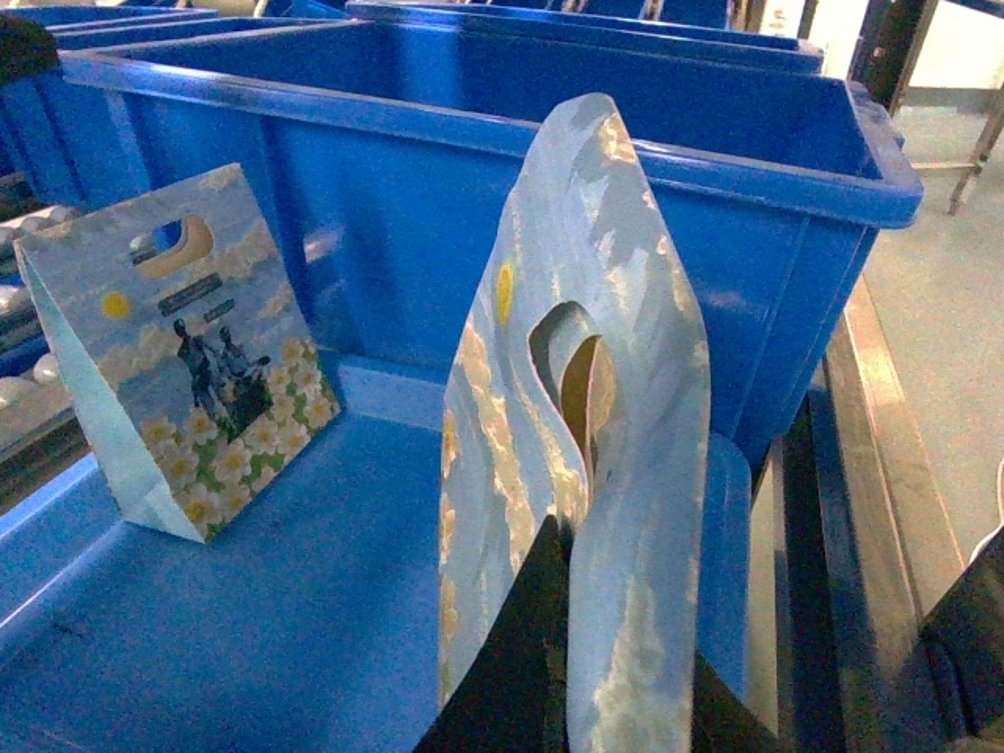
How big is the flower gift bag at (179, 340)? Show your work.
Actual size ~ 15.4 cm
Opposite edges: (125, 202), (245, 506)
Size in pixels = sqrt((245 - 125)**2 + (506 - 202)**2) = 327 px
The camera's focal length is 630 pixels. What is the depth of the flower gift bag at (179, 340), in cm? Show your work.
Depth = focal length * actual size / size in pixels = 630 * 15.4 / 327 = 29.7 cm
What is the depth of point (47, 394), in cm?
37.9
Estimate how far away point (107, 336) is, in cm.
25.5
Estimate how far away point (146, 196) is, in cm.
27.1
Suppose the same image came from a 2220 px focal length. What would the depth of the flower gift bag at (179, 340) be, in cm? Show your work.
Depth = focal length * actual size / size in pixels = 2220 * 15.4 / 327 = 104.6 cm
